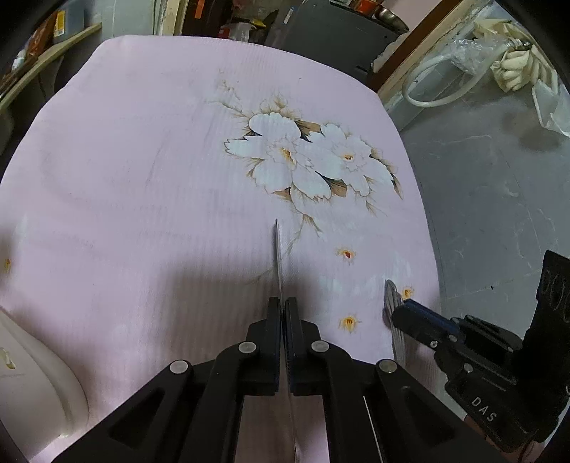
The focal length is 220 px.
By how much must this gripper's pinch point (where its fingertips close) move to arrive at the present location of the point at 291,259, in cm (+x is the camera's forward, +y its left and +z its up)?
(1.0, -0.7, 2.8)

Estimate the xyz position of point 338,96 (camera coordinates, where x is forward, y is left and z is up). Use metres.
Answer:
(0.241, -0.078, 0.209)

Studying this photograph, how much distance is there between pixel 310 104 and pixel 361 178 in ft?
0.362

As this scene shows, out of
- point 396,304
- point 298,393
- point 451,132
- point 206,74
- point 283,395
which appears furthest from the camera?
point 451,132

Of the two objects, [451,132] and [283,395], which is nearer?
[283,395]

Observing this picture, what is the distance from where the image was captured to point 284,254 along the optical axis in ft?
0.459

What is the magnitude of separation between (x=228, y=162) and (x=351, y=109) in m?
0.200

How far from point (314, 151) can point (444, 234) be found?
0.516m

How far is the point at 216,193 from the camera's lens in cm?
13.9

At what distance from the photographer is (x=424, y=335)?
0.114 metres

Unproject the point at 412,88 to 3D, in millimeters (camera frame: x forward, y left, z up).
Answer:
(466, -420, 512)

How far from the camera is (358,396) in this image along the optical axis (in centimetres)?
5.4

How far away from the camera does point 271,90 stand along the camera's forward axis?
0.660 ft

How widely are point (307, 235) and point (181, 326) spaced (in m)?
0.099

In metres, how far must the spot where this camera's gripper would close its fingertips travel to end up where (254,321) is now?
0.020

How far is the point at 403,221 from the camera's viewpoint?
0.655 ft

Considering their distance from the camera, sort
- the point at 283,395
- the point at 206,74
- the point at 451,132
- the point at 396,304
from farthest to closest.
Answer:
the point at 451,132 → the point at 206,74 → the point at 396,304 → the point at 283,395

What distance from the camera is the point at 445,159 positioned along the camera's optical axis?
470 millimetres

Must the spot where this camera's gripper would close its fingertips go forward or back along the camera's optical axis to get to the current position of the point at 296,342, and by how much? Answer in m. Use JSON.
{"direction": "back", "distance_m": 0.047}

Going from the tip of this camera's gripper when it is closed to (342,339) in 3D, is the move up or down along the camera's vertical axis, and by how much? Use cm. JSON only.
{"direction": "down", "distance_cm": 2.6}

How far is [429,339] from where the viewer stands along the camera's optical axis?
0.364ft

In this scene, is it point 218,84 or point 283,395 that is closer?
point 283,395

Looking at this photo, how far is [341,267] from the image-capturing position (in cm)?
15.1

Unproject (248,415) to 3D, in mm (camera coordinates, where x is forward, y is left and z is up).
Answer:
(99, 19, -97)

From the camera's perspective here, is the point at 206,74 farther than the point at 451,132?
No

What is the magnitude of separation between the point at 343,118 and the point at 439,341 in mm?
252

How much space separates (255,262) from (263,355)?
6.4 cm
